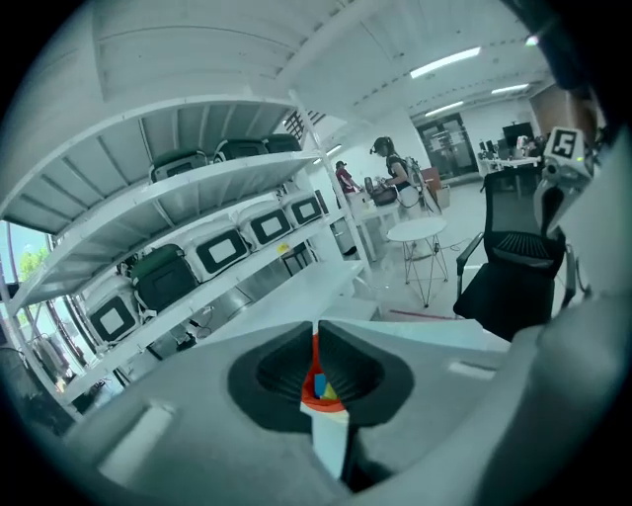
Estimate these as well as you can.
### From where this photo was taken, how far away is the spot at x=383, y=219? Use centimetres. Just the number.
257.0

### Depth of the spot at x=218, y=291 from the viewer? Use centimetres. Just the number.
47.8

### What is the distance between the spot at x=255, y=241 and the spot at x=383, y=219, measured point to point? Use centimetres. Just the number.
246.0

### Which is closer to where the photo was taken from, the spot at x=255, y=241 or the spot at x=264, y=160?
spot at x=264, y=160

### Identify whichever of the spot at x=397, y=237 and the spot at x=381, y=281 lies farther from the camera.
spot at x=381, y=281

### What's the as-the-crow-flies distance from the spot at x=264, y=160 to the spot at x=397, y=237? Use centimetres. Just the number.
103.8

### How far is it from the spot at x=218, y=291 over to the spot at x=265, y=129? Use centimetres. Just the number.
121.1

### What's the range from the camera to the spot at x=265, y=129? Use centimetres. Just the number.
96.4

